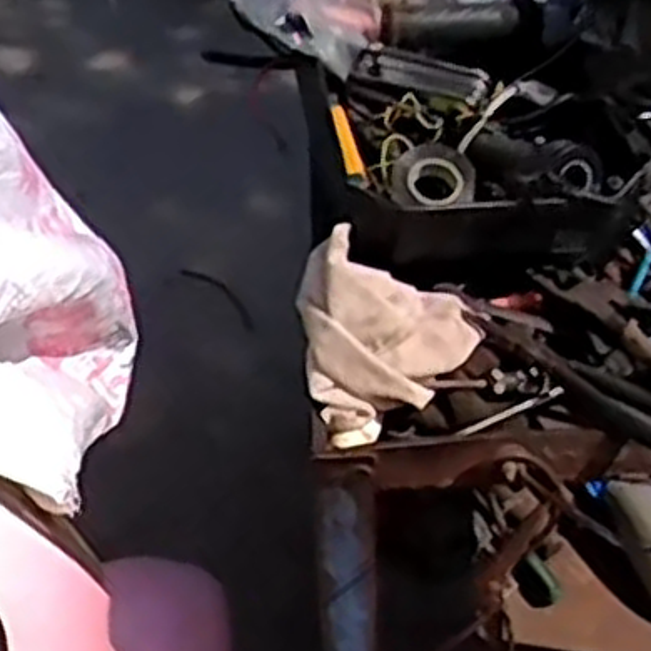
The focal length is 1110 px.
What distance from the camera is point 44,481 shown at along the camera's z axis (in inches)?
21.74

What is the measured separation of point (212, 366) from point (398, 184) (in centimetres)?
86.9

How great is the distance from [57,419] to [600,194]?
0.370 metres

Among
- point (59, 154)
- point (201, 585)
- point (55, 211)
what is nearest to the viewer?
point (55, 211)

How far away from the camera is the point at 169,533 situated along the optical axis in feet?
4.905

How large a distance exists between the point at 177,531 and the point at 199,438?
144 mm

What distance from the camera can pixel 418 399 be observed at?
669 millimetres

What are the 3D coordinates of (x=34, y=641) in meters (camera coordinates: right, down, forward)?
(-0.145, 0.157, 0.535)

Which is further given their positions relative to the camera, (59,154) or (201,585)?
(59,154)

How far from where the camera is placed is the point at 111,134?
1.810m

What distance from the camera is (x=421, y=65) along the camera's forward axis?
837mm

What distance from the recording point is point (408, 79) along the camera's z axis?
0.832m

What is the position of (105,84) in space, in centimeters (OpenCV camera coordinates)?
(-41.3, -44.9, 210.2)

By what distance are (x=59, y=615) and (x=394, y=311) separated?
0.864 ft

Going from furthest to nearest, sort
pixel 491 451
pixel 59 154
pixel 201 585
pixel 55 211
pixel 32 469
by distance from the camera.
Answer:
pixel 59 154 → pixel 201 585 → pixel 55 211 → pixel 491 451 → pixel 32 469

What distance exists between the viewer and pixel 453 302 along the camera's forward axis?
72.2 centimetres

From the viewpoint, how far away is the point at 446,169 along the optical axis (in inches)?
31.12

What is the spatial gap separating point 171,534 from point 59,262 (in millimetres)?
987

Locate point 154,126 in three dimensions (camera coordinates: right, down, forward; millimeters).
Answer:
(-279, -321, 1818)

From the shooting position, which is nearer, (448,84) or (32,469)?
(32,469)

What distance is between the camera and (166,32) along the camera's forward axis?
2.201 metres

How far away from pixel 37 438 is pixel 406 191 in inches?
12.73
